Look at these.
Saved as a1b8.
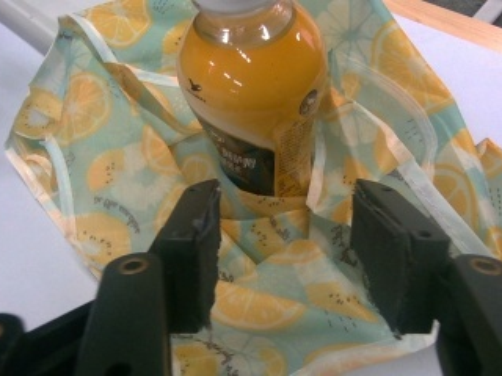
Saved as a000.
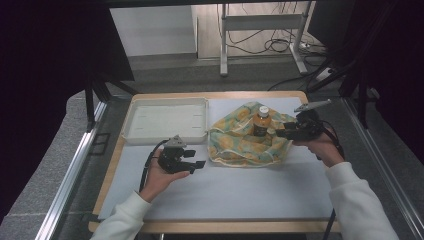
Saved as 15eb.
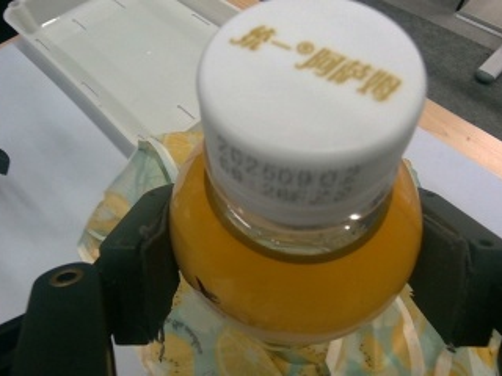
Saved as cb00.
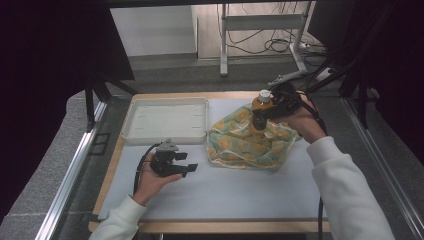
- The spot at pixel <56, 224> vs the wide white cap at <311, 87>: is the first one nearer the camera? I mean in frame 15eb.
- no
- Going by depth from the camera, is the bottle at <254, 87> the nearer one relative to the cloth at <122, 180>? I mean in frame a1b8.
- yes
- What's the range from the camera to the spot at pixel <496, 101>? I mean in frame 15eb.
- about 1198 millimeters
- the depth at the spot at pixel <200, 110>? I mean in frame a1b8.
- about 135 millimeters
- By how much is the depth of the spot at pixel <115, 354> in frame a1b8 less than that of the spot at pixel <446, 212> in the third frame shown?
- 31 millimeters
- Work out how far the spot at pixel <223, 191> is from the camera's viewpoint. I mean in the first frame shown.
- about 195 millimeters
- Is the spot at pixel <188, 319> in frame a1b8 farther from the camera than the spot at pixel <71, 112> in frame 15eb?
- no
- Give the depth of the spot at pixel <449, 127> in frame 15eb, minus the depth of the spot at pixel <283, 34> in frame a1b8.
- 266 millimeters
